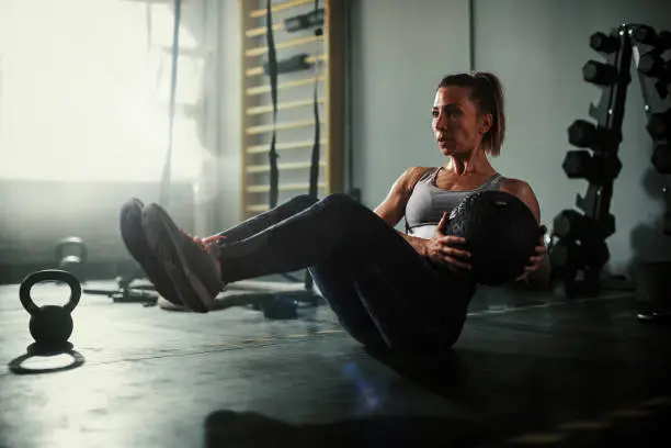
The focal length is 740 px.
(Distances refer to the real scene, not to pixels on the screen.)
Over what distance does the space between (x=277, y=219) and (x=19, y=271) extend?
4.13m

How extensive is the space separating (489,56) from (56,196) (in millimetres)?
3195

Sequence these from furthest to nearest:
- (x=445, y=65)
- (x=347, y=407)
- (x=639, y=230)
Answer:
1. (x=445, y=65)
2. (x=639, y=230)
3. (x=347, y=407)

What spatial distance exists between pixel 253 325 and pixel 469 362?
1.10 m

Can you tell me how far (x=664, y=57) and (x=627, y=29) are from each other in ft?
1.00

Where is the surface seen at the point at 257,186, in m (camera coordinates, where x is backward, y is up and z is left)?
(-5.80, 0.30, 0.62)

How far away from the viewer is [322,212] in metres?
1.49

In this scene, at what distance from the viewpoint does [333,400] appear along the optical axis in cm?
146

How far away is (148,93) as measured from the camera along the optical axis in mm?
5723

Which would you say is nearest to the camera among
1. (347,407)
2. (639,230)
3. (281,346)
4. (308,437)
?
(308,437)

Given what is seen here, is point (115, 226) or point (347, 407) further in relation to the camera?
point (115, 226)

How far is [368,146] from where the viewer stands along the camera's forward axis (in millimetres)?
5270

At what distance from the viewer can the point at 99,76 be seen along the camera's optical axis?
215 inches

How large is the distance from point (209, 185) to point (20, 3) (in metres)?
1.96

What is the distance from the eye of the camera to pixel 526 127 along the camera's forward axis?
4.44m

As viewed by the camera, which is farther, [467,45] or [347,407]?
[467,45]

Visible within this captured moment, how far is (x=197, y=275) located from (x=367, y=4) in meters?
4.31

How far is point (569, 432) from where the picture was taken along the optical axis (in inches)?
47.4

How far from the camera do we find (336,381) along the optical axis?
165 cm

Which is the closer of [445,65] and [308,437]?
[308,437]

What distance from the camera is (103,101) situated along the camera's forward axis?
5469 millimetres

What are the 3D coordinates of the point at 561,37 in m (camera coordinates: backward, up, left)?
(-4.28, 1.08, -1.31)

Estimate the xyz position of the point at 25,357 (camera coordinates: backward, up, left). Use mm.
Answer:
(-2055, -371, 862)
